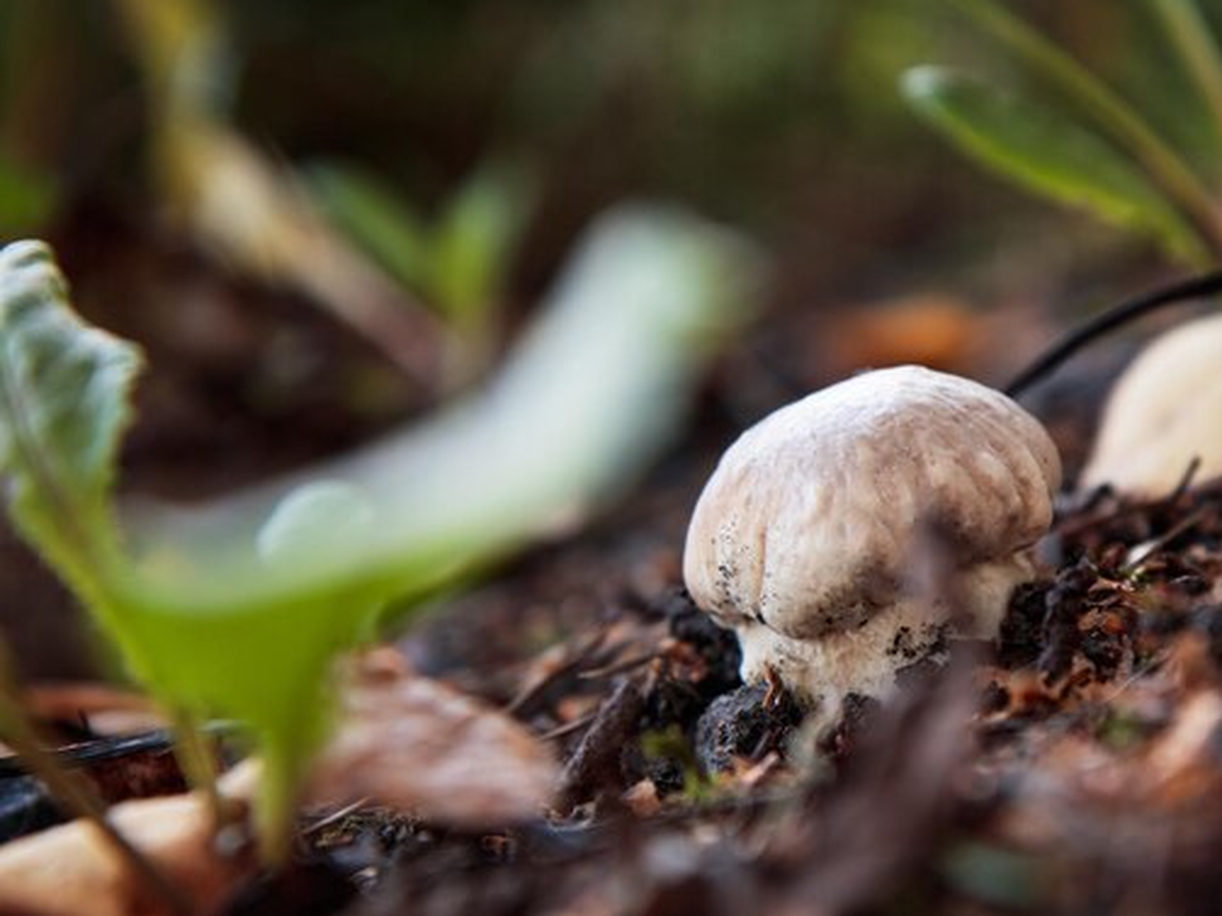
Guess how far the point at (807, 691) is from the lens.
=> 25.4 cm
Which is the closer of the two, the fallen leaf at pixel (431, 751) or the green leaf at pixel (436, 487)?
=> the green leaf
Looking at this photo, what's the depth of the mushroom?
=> 23.8 cm
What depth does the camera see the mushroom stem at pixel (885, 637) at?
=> 24.9 cm
